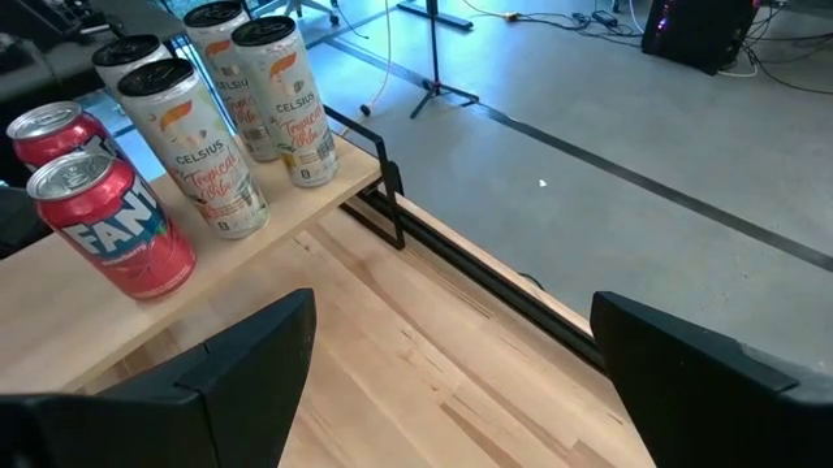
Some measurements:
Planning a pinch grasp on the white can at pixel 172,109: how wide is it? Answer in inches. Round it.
2 inches
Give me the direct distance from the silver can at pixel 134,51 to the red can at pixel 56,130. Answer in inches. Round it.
4 inches
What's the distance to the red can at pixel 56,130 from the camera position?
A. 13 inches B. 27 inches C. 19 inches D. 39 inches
A.
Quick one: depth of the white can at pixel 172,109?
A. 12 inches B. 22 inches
A.
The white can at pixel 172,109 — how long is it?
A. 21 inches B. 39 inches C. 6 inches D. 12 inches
C.
